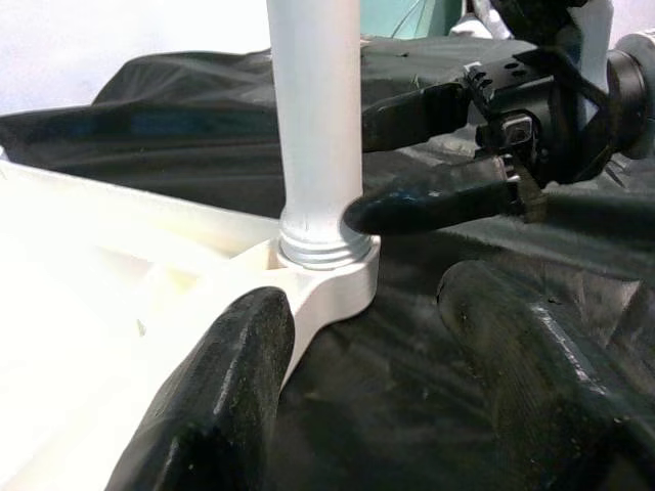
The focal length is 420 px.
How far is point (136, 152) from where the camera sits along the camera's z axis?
1.310 feet

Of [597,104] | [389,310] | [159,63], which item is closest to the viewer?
[597,104]

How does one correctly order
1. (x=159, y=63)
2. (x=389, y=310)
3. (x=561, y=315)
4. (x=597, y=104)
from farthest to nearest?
(x=159, y=63), (x=389, y=310), (x=597, y=104), (x=561, y=315)

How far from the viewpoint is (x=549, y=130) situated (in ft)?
0.586

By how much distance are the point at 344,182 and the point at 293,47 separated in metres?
0.065

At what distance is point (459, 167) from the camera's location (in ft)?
0.579

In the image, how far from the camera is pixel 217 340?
0.235 feet

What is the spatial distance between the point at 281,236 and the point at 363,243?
0.147ft

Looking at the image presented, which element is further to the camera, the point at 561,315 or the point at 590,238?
the point at 590,238

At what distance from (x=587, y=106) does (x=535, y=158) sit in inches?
1.08

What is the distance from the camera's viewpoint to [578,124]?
17.7 cm

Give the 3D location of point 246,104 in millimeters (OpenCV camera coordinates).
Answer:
(-89, -146, 432)

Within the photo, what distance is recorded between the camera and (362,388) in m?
0.208

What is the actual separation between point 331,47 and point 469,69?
8.3 cm

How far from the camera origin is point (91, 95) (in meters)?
0.528

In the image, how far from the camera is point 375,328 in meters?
0.237

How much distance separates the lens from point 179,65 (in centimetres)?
50.6

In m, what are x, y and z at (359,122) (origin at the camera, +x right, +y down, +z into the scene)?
(0.014, -0.059, 0.201)

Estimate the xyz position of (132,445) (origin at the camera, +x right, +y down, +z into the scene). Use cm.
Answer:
(-2.8, 2.8, 5.7)

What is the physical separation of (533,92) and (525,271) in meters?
0.127

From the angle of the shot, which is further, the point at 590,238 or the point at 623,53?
the point at 590,238

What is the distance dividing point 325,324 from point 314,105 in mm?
121

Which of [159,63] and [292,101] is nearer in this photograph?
[292,101]
